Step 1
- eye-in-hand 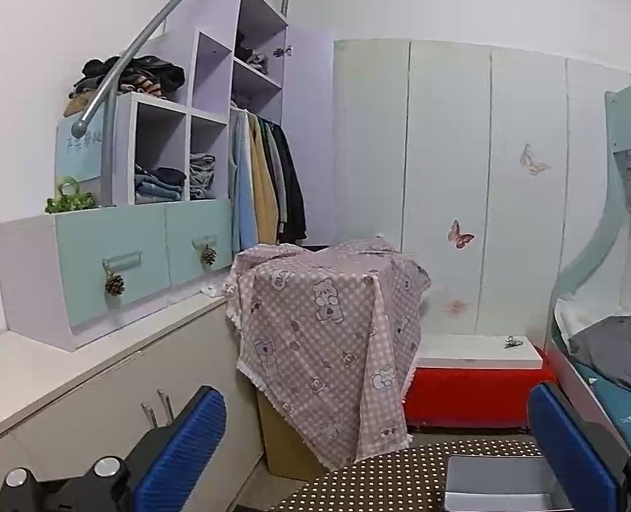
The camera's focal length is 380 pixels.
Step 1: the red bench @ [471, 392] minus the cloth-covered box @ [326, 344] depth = 27 centimetres
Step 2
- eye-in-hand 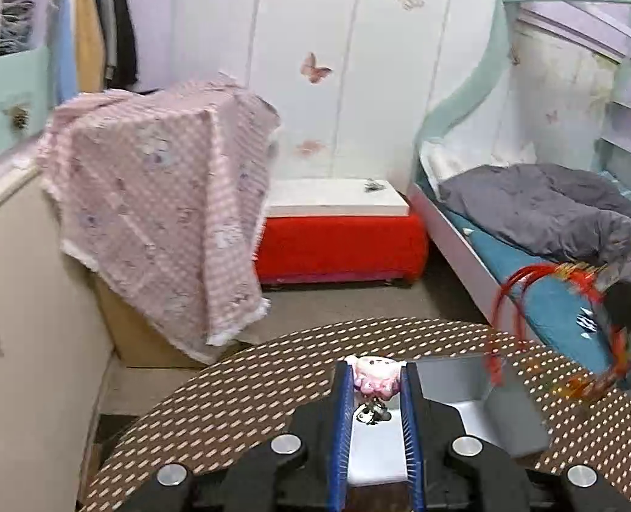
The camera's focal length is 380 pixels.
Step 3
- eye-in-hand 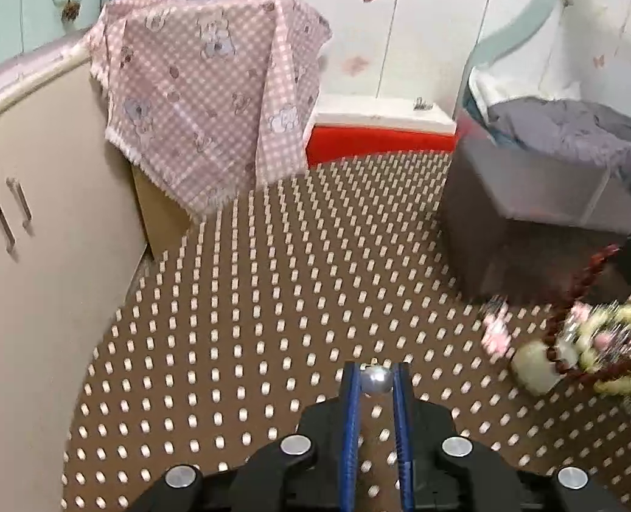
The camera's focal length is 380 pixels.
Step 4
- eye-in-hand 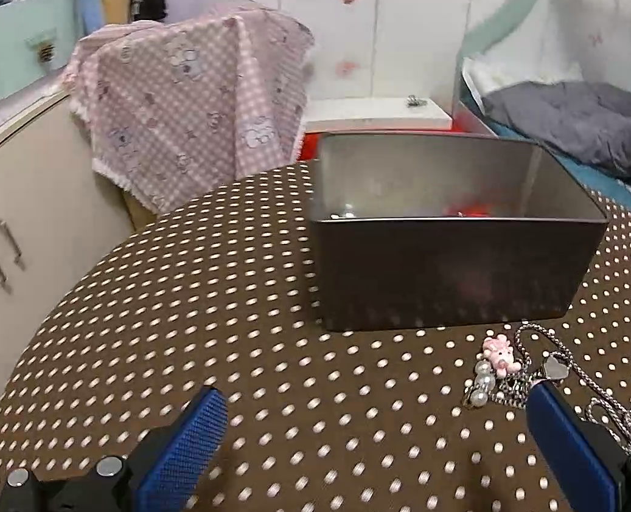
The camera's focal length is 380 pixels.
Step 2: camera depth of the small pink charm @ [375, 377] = 12 centimetres
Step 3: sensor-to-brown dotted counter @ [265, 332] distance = 19 centimetres
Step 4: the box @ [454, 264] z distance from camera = 15 centimetres
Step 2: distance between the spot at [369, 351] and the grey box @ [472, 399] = 11 centimetres
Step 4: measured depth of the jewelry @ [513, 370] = 15 centimetres
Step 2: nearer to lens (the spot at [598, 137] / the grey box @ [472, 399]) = the grey box @ [472, 399]
